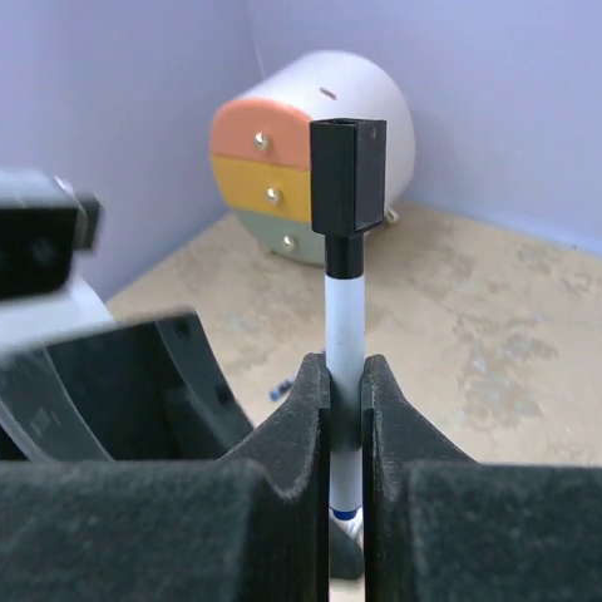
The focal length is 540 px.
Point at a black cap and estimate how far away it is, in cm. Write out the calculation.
Pixel: (349, 141)
Endpoints: (348, 119), (348, 236)
Span in pixels = 236 - 119 = 117 px
Physical span ≈ 2.2 cm
Depth = focal length · physical span / span in pixels = 540 · 2.2 / 117 = 10.2 cm
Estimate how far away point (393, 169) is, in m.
0.726
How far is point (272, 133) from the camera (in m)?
0.642
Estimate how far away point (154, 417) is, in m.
0.201
